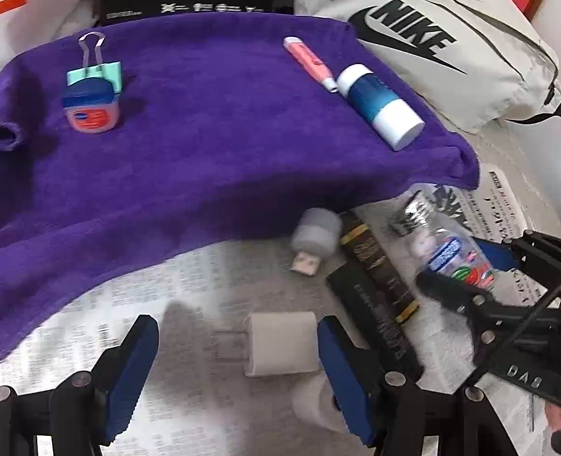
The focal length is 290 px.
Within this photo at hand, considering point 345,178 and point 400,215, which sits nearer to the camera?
point 345,178

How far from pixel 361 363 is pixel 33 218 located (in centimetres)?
17.1

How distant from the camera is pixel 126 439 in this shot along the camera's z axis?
0.09 metres

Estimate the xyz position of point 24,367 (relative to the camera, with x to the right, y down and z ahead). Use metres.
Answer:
(-0.123, 0.068, 0.090)

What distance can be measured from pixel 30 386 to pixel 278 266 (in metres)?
0.15

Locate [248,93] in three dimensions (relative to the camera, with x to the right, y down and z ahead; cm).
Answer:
(-2.2, -10.6, 21.3)

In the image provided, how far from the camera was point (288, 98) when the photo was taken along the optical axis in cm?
22.2

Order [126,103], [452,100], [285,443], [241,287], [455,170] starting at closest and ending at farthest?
[285,443] → [241,287] → [126,103] → [455,170] → [452,100]

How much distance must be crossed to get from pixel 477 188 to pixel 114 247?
12.11 inches

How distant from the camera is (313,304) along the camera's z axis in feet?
0.50

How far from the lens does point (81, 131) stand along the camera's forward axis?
0.506ft

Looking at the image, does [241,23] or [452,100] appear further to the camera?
[452,100]

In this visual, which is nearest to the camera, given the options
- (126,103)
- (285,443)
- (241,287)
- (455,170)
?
(285,443)

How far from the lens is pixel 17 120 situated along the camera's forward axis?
0.12m

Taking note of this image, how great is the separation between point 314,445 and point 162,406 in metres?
0.07

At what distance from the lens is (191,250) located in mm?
146

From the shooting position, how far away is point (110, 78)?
172 millimetres

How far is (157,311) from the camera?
128mm

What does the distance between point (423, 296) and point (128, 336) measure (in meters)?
0.17

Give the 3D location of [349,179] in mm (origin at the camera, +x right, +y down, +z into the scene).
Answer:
(38, -26, 157)

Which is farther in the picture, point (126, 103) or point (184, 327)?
point (126, 103)

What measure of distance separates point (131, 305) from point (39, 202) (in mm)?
86

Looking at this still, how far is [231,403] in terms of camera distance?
0.12 metres
